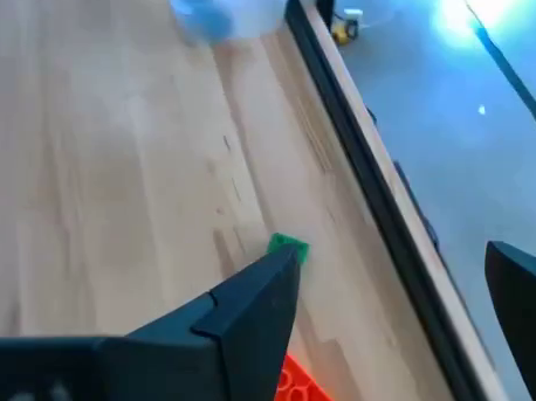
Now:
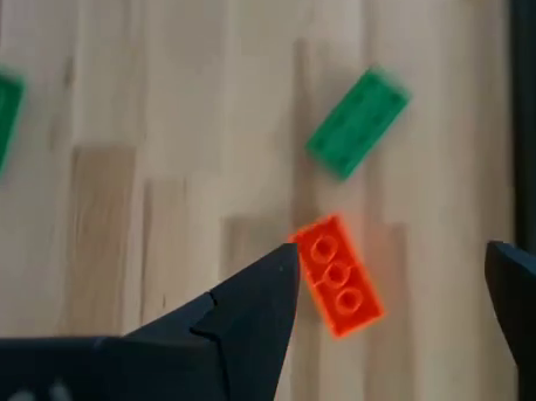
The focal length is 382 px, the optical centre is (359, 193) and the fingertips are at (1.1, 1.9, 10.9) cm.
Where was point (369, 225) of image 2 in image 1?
[309, 346]
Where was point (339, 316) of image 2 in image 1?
out of view
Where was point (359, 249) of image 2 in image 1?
[308, 369]
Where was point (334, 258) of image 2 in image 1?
[292, 384]
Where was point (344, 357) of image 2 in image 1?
out of view
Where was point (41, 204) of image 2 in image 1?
out of view
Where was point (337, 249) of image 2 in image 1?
[292, 376]
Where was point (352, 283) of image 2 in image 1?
[312, 398]
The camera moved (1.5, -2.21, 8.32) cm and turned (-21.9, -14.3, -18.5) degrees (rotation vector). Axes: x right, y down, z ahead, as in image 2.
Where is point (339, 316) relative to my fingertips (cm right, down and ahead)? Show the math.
Match in image 1: out of view, so can't triangulate
Depth by eye ≈ 21.0 cm
Right of the camera = (x - centre x) · depth / focal length = (339 - 359) · 21.0 / 382 = -1.1 cm
Down from the camera = (y - centre y) · depth / focal length = (316 - 193) · 21.0 / 382 = 6.8 cm
Offset = (right, down, depth) - fingertips = (-1.1, 6.8, 21.0) - (1.1, 1.9, 10.9) = (-2.2, 4.9, 10.1) cm
Between the fingers? no
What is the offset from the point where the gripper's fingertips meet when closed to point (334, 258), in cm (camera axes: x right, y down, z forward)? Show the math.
Match in image 1: (292, 384)
Lens distortion: small
Corrected for the turn = (292, 384) rotated by (21.9, 14.3, 18.5) degrees = (361, 211)
Disparity in y = 211 - 258 = -47 px
Pixels from centre = 211 - 193 = 18 px
Depth = (focal length · move down - pixels from centre · move ahead) / disparity = (382 · (-2.21) - 18 · 8.32) / (-47) = (-844.22 - 149.76) / (-47) = -993.98 / (-47) = 21.1 cm
Right of the camera = (x - centre x) · depth / focal length = (334 - 359) · 21.1 / 382 = -1.4 cm
Down from the camera = (y - centre y) · depth / focal length = (258 - 193) · 21.1 / 382 = 3.6 cm
Offset = (right, down, depth) - fingertips = (-1.4, 3.6, 21.1) - (1.1, 1.9, 10.9) = (-2.5, 1.7, 10.2) cm
Between the fingers? no
